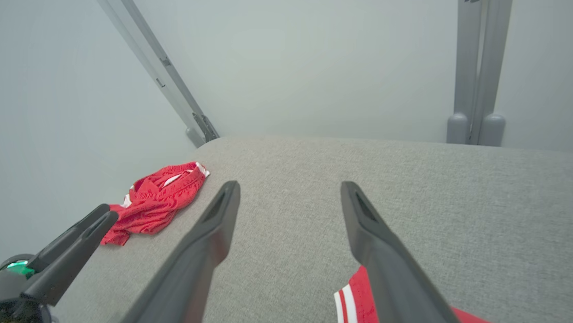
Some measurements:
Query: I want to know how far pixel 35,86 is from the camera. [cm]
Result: roughly 66.1 centimetres
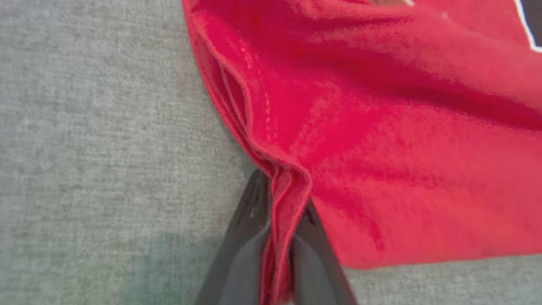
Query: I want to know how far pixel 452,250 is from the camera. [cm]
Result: roughly 9.9 centimetres
